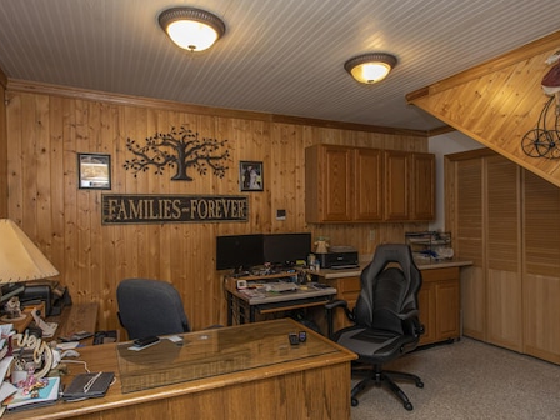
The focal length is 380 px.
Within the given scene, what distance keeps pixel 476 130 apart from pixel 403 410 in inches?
86.0

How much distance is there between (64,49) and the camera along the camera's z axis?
2.58 metres

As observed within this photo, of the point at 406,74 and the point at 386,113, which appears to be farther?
the point at 386,113

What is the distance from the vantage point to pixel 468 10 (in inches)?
83.9

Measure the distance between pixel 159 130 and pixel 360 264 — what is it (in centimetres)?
258

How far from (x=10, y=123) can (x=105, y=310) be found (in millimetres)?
1775

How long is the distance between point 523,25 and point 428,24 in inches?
23.2

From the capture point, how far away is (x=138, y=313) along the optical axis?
2.29 m

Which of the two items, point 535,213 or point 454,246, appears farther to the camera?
point 454,246

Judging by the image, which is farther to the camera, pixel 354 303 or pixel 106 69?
pixel 354 303

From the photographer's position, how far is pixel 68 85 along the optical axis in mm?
3274

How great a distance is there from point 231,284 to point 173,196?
1027 mm

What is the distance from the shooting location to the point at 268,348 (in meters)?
1.87

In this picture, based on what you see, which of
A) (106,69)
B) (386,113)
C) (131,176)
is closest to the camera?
(106,69)

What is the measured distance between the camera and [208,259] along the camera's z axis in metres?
3.82

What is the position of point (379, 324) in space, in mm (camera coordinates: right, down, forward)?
(867, 1000, 3262)

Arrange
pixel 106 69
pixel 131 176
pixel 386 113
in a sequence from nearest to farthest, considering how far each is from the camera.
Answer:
pixel 106 69
pixel 131 176
pixel 386 113

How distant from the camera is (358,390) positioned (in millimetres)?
2928

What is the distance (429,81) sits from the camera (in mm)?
3233

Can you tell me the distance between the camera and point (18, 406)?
1334 millimetres

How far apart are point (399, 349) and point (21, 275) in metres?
2.49

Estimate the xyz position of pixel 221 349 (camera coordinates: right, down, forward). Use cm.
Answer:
(-29, 70, 187)

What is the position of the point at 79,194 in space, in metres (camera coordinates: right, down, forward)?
(-1.78, -0.14, 3.37)
